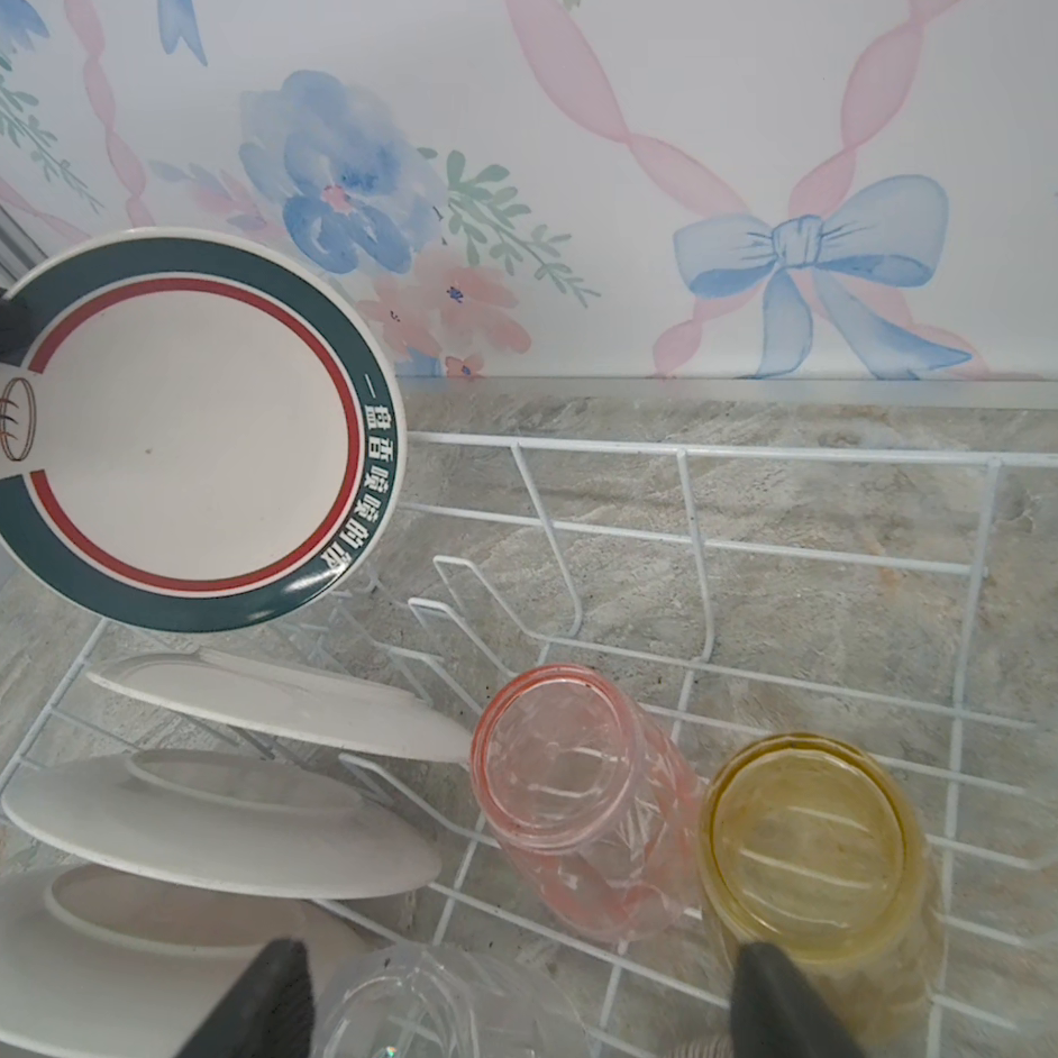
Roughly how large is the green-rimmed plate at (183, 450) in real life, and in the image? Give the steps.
True span ≈ 15.4 cm
Edge pixels: (94, 610), (275, 255)
Span in the image = sqrt((275 - 94)^2 + (610 - 255)^2) = 398 px
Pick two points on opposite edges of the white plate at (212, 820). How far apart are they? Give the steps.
True span ≈ 16.4 cm
Edge pixels: (7, 791), (436, 853)
Span in the image = sqrt((436 - 7)^2 + (853 - 791)^2) = 433 px
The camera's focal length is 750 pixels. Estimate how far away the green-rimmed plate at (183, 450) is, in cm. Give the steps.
Distance = focal length * true span / span in the image = 750 * 15.4 / 398 = 29.0 cm
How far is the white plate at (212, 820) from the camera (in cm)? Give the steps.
Distance = focal length * true span / span in the image = 750 * 16.4 / 433 = 28.4 cm
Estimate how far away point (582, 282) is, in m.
0.496
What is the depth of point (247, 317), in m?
0.307
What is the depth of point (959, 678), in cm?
33.1
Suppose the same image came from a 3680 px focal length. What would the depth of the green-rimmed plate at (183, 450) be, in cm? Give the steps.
Distance = focal length * true span / span in the image = 3680 * 15.4 / 398 = 142.4 cm
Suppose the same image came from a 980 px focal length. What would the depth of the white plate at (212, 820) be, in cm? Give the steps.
Distance = focal length * true span / span in the image = 980 * 16.4 / 433 = 37.1 cm
